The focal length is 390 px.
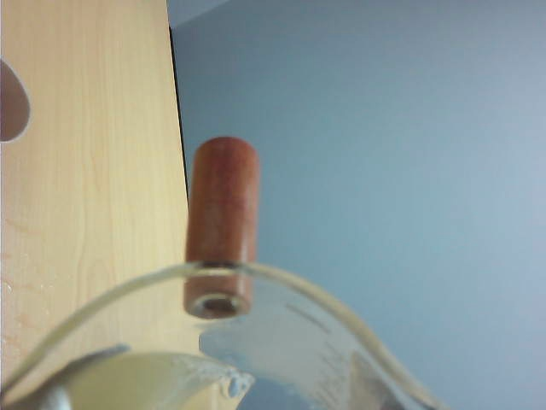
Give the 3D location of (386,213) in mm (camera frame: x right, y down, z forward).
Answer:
(423, 40, 1508)

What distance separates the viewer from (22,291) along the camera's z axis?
33.8 cm

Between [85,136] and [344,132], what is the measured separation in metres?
1.343

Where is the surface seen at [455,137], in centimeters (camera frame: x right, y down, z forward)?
(66.8, -25.0, 146.2)

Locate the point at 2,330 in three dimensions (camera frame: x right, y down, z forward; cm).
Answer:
(-22.2, 10.2, 31.2)

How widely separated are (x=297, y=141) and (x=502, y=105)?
32.13 inches

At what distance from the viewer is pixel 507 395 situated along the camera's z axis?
1.197 meters

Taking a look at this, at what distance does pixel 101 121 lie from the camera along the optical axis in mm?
497

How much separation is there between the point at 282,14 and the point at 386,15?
0.560 m

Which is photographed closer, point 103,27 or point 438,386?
point 103,27

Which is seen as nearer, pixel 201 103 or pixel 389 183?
pixel 389 183

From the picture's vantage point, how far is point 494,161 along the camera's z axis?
4.527 feet

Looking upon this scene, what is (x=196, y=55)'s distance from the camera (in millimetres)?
2234

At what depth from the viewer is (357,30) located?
1.784 m

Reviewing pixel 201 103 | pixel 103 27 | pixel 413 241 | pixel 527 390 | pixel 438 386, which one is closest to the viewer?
pixel 103 27

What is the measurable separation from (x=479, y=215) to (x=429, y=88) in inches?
21.59

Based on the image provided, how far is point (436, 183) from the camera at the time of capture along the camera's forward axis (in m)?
1.452

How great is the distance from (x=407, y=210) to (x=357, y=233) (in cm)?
21.0

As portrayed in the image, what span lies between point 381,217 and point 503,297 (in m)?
0.482

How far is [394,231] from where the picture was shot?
4.853ft

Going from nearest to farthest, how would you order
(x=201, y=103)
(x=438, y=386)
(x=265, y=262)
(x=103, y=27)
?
(x=103, y=27) → (x=438, y=386) → (x=265, y=262) → (x=201, y=103)

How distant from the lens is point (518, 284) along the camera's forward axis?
49.39 inches

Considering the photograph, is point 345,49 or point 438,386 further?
point 345,49
